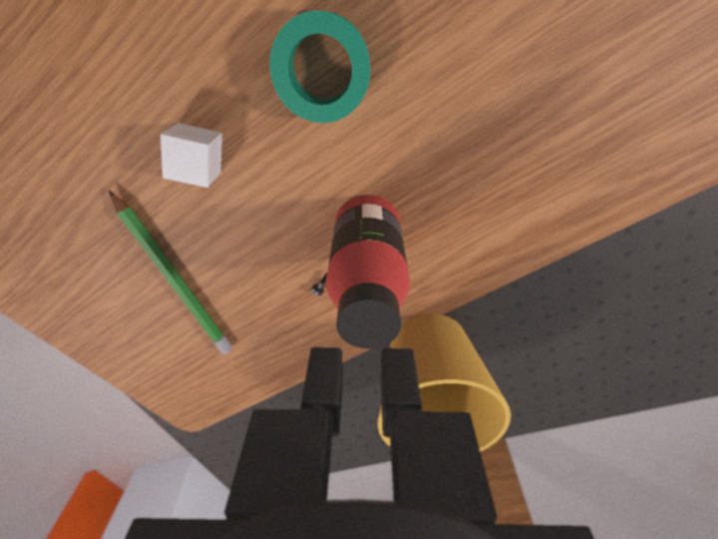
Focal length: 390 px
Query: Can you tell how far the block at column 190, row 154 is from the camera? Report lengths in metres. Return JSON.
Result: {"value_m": 0.21}
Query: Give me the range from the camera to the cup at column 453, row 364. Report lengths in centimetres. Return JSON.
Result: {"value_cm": 25}
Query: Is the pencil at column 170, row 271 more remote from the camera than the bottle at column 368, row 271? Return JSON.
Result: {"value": true}
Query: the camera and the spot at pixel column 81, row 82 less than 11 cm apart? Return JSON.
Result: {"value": false}
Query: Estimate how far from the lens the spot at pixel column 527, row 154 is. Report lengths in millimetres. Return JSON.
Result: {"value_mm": 235}
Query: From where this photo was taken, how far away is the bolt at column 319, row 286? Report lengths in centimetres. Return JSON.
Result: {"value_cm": 28}
